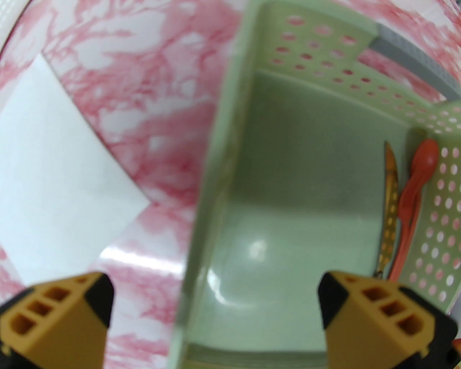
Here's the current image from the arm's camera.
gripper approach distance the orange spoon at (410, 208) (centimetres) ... 6.7
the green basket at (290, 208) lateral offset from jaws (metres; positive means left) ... -0.051
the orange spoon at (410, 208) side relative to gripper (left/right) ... right
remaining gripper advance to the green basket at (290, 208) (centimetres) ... 7.9
